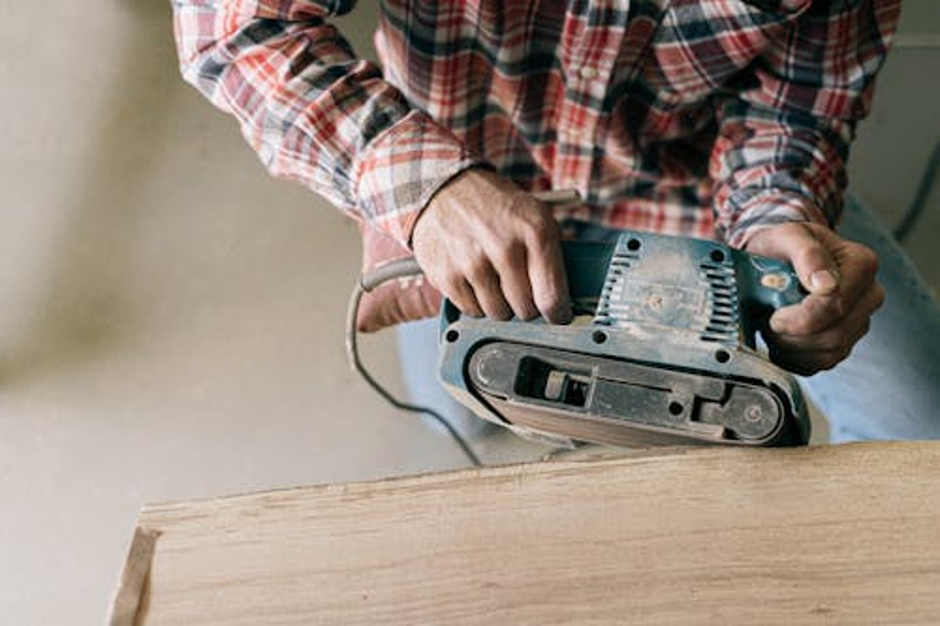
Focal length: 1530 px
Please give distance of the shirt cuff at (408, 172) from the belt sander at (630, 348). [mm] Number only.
231
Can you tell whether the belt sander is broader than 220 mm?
nope
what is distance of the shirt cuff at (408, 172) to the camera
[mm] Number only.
1144
